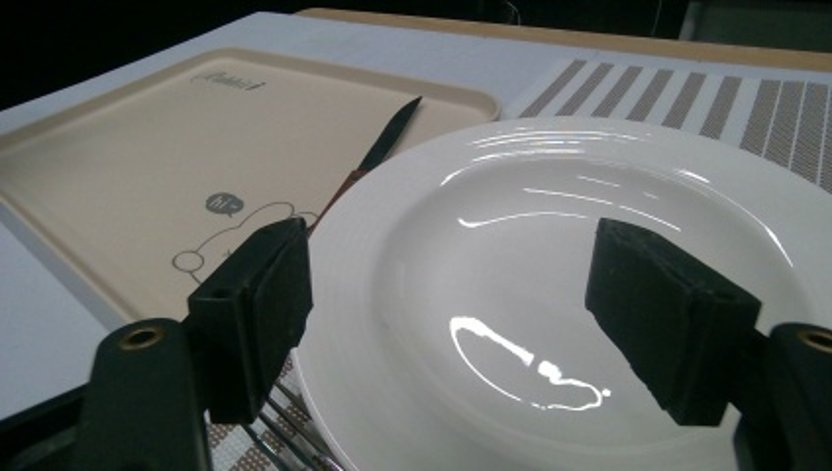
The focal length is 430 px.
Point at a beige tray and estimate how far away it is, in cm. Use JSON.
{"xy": [244, 130], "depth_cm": 34.6}
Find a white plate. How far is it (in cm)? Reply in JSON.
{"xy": [466, 375], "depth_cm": 15.8}
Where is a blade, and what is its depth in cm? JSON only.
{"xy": [393, 130], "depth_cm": 30.3}
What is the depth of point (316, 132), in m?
0.326
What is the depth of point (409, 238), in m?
0.197
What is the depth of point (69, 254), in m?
0.252
